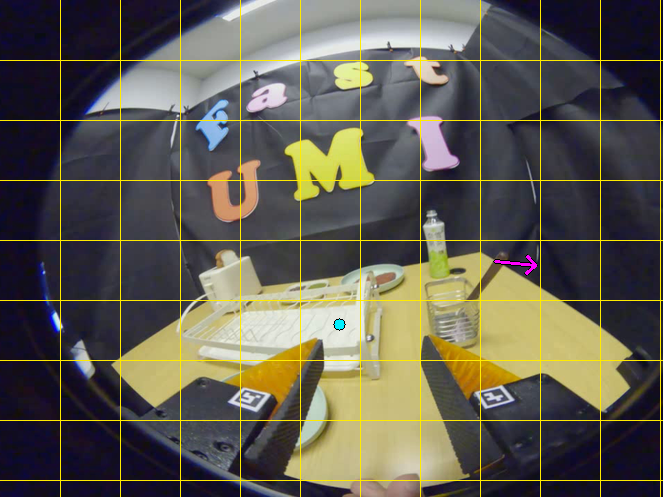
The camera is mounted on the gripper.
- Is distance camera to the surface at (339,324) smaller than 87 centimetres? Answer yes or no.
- Yes
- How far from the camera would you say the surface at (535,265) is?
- Roughly 73.6 centimetres
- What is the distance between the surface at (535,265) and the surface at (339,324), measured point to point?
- Roughly 100.6 centimetres
